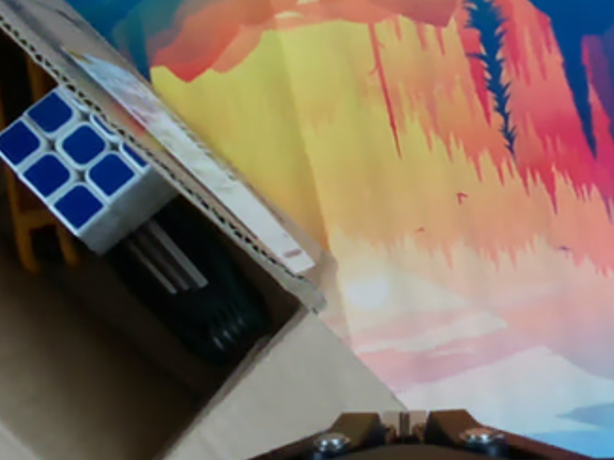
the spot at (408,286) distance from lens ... 44.5 centimetres
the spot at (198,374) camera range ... 45.7 centimetres
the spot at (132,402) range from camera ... 40.6 centimetres
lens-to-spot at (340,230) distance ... 44.7 centimetres
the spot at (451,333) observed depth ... 44.4 centimetres
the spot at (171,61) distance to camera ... 45.1 centimetres
